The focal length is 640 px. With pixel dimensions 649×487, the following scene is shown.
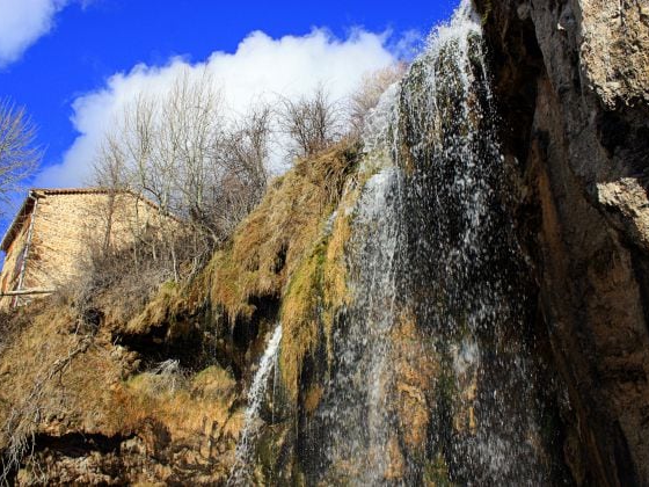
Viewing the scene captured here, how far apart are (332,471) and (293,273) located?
3198 mm

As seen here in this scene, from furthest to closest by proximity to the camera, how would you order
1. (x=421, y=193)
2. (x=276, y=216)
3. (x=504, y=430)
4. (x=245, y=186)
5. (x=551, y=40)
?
1. (x=245, y=186)
2. (x=276, y=216)
3. (x=421, y=193)
4. (x=504, y=430)
5. (x=551, y=40)

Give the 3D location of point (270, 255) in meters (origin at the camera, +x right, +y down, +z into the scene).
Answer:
(-0.94, 0.21, 11.15)

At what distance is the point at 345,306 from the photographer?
9032 mm

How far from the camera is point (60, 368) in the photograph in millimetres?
12918

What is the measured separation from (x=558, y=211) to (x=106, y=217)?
16627 millimetres

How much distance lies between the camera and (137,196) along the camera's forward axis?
18.6m

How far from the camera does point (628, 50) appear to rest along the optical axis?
3.84 m

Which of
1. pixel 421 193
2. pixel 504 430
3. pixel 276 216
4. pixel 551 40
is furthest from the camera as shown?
pixel 276 216

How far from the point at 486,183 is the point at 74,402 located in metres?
9.02

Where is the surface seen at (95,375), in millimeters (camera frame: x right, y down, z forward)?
(-4558, 2619, 12726)

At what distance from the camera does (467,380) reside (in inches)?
311

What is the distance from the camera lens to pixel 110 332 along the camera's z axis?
1327cm

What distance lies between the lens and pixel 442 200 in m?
8.49

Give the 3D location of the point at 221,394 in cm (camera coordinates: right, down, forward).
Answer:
(-183, 269, 1139)

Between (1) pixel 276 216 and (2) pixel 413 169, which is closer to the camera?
(2) pixel 413 169

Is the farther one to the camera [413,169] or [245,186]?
[245,186]

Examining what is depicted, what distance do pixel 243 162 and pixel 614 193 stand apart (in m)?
14.7

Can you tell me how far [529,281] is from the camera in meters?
7.57

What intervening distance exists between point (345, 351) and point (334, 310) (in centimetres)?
65

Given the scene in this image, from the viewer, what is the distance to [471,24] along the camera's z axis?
8.23 metres

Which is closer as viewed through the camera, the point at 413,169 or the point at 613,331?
the point at 613,331

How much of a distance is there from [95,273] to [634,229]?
504 inches
